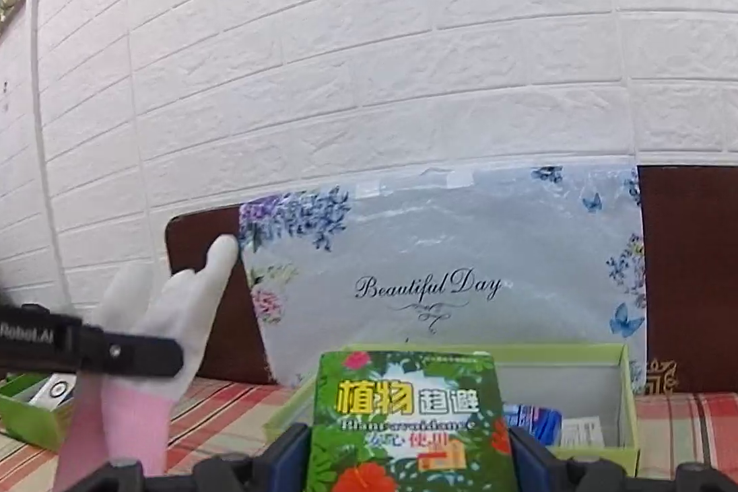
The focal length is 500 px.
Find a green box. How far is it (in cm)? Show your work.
Pixel: (409, 449)
Edges: (311, 448), (508, 438)
Size in pixels = sqrt((508 - 311)**2 + (448 - 438)**2) = 197 px
Actual size ~ 5.2 cm
Depth = focal length * actual size / size in pixels = 500 * 5.2 / 197 = 13.2 cm
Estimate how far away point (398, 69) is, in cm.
51.3
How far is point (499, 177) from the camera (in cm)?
49.6
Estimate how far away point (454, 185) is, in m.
0.514
